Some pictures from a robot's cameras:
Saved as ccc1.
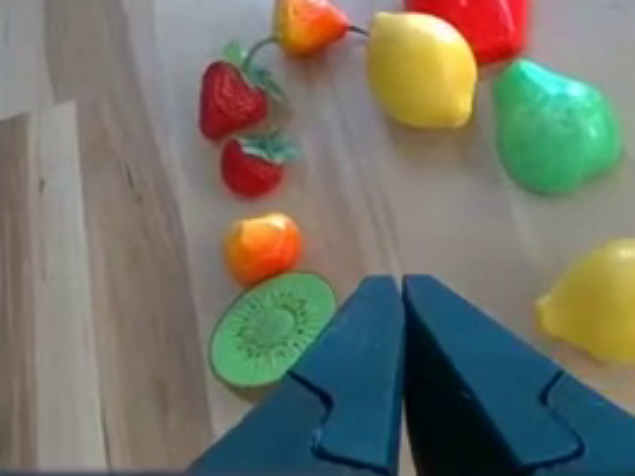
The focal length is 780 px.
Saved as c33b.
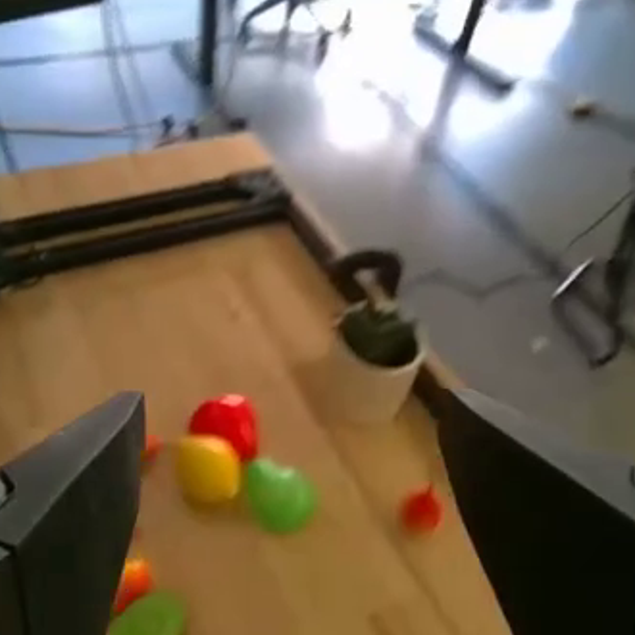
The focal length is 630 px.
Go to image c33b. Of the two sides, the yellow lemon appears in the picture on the left.
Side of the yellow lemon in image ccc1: right.
